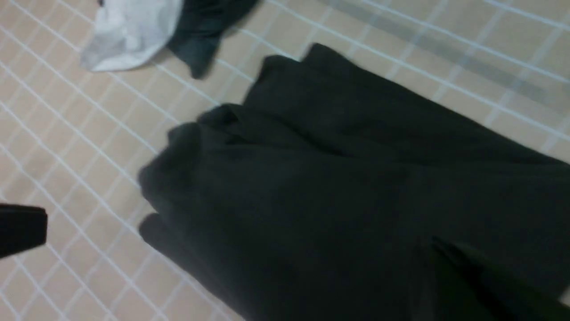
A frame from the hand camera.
Query: Tell me the distance from the viewpoint to the spot at (15, 107). In millimetres, please. Tell me briefly.
Result: Depth: 513 millimeters.
Query: Tell me the distance from the viewpoint to the spot at (181, 146). In millimetres, please. Tell me briefly.
Result: Depth: 400 millimeters.
Query: Tell me the distance from the viewpoint to the spot at (369, 269). In millimetres, please. Tell me briefly.
Result: Depth: 315 millimeters.
Query: Tell me the distance from the viewpoint to the spot at (45, 67). In millimetres, please. Tell me briefly.
Result: Depth: 511 millimeters.
Query: Tell me the distance from the viewpoint to the spot at (196, 48). In millimetres, please. Tell me briefly.
Result: Depth: 436 millimeters.
Query: Tell me the distance from the viewpoint to the spot at (411, 148). In millimetres, please. Tell me briefly.
Result: Depth: 329 millimeters.
